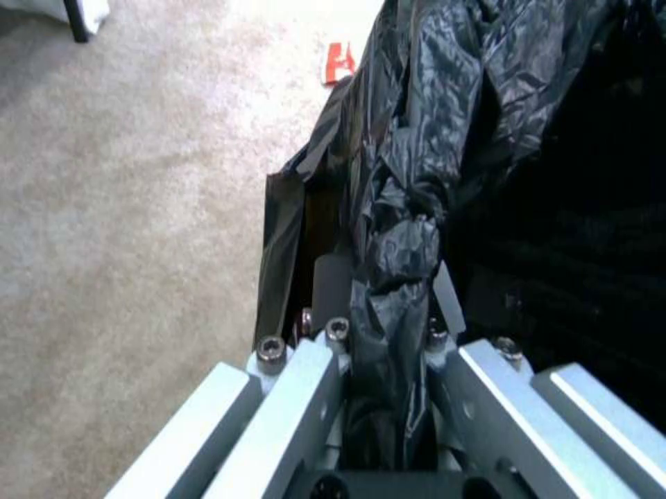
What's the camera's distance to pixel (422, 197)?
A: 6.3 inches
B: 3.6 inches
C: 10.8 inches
B
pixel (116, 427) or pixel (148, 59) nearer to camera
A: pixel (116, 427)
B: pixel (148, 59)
A
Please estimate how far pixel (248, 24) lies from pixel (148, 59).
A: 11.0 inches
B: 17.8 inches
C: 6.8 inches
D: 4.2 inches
A
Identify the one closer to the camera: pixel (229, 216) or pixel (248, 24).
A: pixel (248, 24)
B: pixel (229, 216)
B
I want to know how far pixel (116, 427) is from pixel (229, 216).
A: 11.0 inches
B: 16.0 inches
A
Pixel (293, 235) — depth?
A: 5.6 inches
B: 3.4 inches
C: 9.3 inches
A
